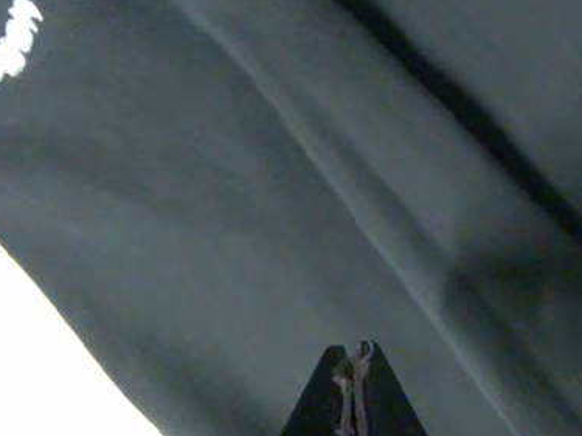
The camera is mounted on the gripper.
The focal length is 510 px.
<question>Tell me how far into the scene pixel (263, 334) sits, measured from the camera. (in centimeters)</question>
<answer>It's 16.2 cm away.</answer>
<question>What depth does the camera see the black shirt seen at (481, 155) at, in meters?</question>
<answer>I'd say 0.126 m.</answer>
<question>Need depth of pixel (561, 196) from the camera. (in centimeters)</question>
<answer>I'd estimate 12.0 cm.</answer>
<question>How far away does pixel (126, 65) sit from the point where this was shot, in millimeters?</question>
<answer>166 mm from the camera.</answer>
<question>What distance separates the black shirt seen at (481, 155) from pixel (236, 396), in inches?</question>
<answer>I get 4.3 in.</answer>
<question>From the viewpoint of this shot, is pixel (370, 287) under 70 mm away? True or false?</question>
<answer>False</answer>
